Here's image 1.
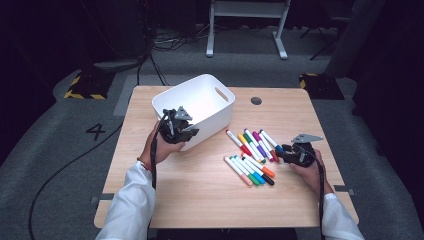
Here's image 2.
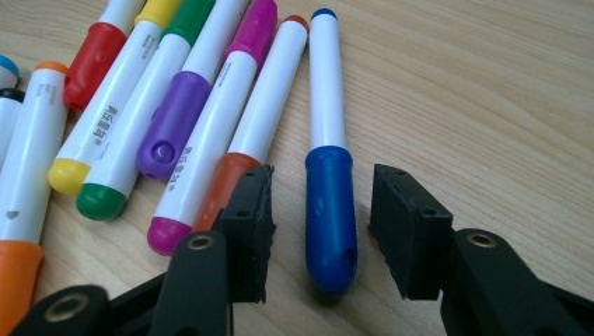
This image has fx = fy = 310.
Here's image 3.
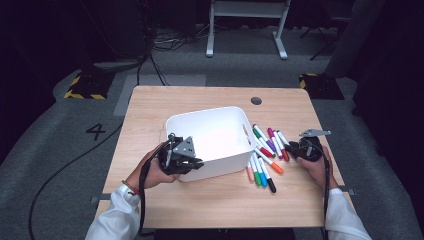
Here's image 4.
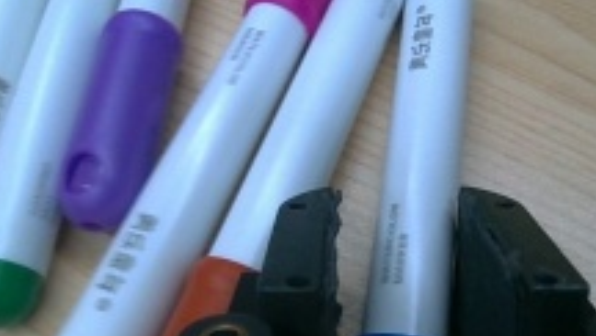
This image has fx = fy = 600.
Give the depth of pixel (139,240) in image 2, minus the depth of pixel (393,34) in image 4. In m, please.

-0.031m

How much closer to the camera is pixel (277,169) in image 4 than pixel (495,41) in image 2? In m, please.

0.052m

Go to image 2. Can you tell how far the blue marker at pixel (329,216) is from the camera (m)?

0.083m

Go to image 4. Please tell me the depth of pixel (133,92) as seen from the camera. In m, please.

0.121m

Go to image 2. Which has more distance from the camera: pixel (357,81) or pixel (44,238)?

pixel (357,81)

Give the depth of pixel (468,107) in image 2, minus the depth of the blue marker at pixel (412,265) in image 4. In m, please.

0.049m

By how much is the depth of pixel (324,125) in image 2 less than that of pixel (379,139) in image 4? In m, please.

0.024m

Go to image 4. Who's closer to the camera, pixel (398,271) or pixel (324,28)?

pixel (398,271)

